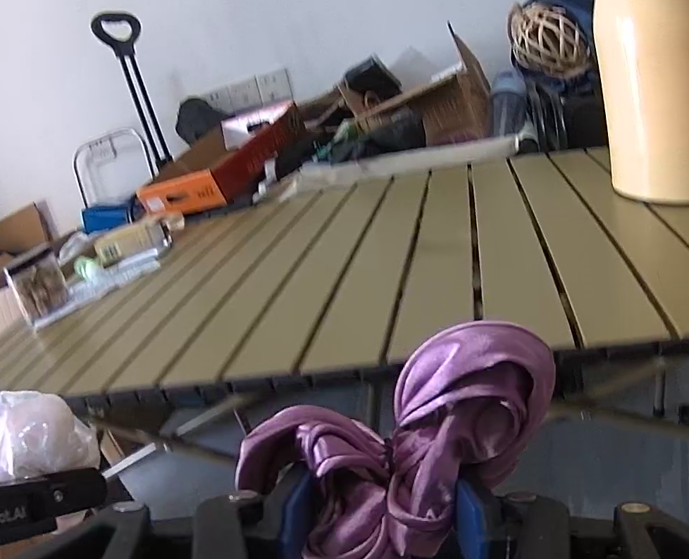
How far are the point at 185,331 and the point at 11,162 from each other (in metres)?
1.621

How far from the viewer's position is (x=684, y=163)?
42.4 cm

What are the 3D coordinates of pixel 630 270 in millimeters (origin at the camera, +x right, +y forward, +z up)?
(210, 347, 12)

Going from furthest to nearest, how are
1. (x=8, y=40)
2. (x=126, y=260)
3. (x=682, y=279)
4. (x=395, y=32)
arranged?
(x=8, y=40)
(x=395, y=32)
(x=126, y=260)
(x=682, y=279)

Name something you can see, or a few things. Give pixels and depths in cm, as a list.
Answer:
- wrapper (29,434): 19.2 cm
- knotted purple satin cloth (438,427): 12.6 cm

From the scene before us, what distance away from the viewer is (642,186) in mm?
465

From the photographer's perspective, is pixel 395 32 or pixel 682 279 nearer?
pixel 682 279

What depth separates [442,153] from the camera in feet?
2.709

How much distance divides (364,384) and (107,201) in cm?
150.1

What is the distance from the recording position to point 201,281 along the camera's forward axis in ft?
1.923

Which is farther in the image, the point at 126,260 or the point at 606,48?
the point at 126,260

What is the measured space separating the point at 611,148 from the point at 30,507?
1.891ft

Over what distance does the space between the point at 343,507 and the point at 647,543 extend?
7.5 centimetres

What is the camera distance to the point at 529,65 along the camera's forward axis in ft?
3.610

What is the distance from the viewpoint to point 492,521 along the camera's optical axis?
88mm

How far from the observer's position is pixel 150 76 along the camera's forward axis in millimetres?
1405

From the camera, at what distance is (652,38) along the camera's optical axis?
15.48 inches

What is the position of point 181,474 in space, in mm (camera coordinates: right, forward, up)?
(-374, 1079, -427)
